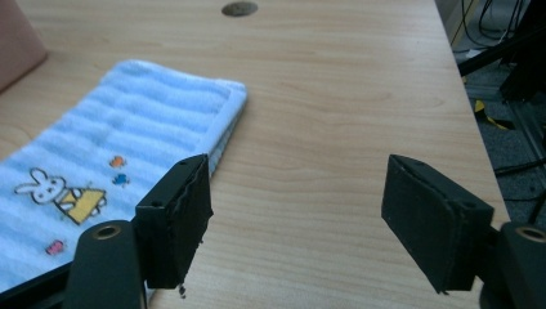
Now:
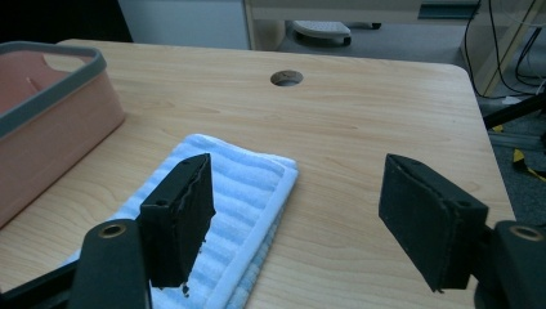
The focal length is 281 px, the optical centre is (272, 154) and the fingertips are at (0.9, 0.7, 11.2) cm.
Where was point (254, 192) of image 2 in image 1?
[195, 117]
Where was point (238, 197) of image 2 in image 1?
[177, 123]
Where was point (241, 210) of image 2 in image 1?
[179, 135]
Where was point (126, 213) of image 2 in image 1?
[36, 146]
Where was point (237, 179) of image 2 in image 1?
[176, 106]
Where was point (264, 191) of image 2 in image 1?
[207, 114]
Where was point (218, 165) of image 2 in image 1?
[154, 92]
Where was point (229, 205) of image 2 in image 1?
[165, 131]
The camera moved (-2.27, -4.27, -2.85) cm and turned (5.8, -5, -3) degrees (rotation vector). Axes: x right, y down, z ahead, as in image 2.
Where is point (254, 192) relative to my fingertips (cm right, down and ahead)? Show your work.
Same point in image 1: (195, 117)
Lens distortion: small
Without the rotation = (195, 117) rotated by (-5.8, 5, 3) degrees = (223, 143)
Parallax in y = 143 - 192 = -49 px
Pixels from centre = 143 - 154 = -11 px
Depth = (focal length * move down - pixels from centre * move ahead) / parallax = (281 * (-4.27) - (-11) * (-2.85)) / (-49) = (-1199.87 - 31.35) / (-49) = -1231.22 / (-49) = 25.1 cm
Right of the camera = (x - centre x) * depth / focal length = (254 - 272) * 25.1 / 281 = -1.6 cm
Down from the camera = (y - centre y) * depth / focal length = (192 - 154) * 25.1 / 281 = 3.4 cm
Offset = (right, down, depth) - fingertips = (-1.6, 3.4, 25.1) - (0.9, 0.7, 11.2) = (-2.5, 2.7, 13.9) cm
Would closing now pinch that exact spot? no
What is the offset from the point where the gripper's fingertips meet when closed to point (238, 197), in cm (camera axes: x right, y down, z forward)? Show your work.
Same point in image 1: (177, 123)
Lens distortion: small
Without the rotation = (177, 123) rotated by (-5.8, 5, 3) degrees = (205, 148)
Parallax in y = 148 - 197 = -49 px
Pixels from centre = 148 - 154 = -6 px
Depth = (focal length * move down - pixels from centre * move ahead) / parallax = (281 * (-4.27) - (-6) * (-2.85)) / (-49) = (-1199.87 - 17.1) / (-49) = -1216.97 / (-49) = 24.8 cm
Right of the camera = (x - centre x) * depth / focal length = (238 - 272) * 24.8 / 281 = -3.0 cm
Down from the camera = (y - centre y) * depth / focal length = (197 - 154) * 24.8 / 281 = 3.8 cm
Offset = (right, down, depth) - fingertips = (-3.0, 3.8, 24.8) - (0.9, 0.7, 11.2) = (-3.9, 3.1, 13.6) cm
Would closing now pinch that exact spot? no
